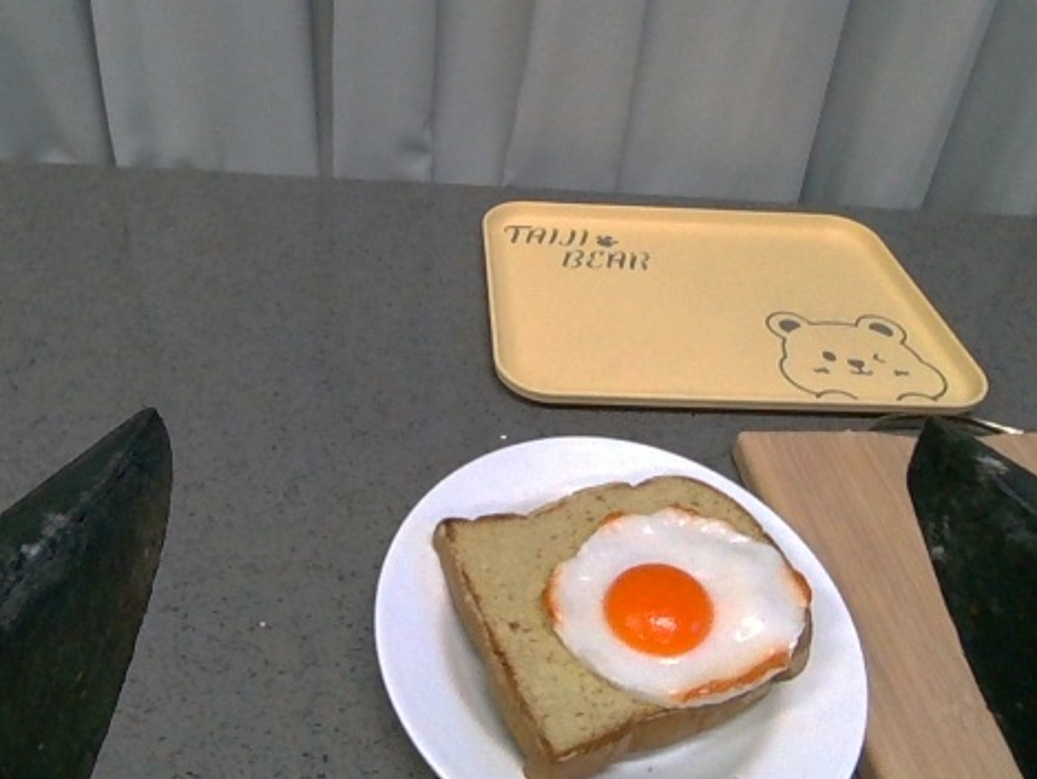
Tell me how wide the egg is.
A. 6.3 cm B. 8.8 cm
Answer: B
